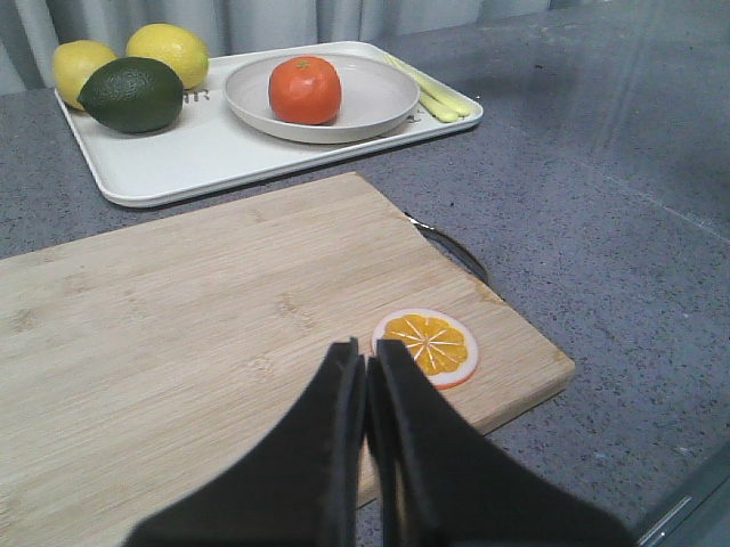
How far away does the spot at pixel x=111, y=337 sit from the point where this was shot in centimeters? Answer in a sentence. In camera coordinates, the spot at pixel x=111, y=337 has a depth of 30.5 centimetres.
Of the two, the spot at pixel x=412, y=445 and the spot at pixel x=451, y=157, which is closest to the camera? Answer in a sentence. Out of the spot at pixel x=412, y=445 and the spot at pixel x=451, y=157, closest to the camera is the spot at pixel x=412, y=445.
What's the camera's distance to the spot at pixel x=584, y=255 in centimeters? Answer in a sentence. Along the camera's viewing axis, the spot at pixel x=584, y=255 is 41.4 centimetres out.
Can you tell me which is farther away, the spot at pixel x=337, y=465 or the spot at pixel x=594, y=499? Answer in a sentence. Of the spot at pixel x=337, y=465 and the spot at pixel x=594, y=499, the camera is farther from the spot at pixel x=594, y=499.
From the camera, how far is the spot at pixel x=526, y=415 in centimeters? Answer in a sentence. From the lens, the spot at pixel x=526, y=415 is about 29.8 centimetres away.
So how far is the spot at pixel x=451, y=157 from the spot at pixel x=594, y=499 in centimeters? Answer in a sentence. The real-world distance between the spot at pixel x=451, y=157 and the spot at pixel x=594, y=499 is approximately 33.3 centimetres.
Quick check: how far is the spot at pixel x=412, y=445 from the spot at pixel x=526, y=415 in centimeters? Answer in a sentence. A string stretched from the spot at pixel x=412, y=445 to the spot at pixel x=526, y=415 would measure 24.0 centimetres.
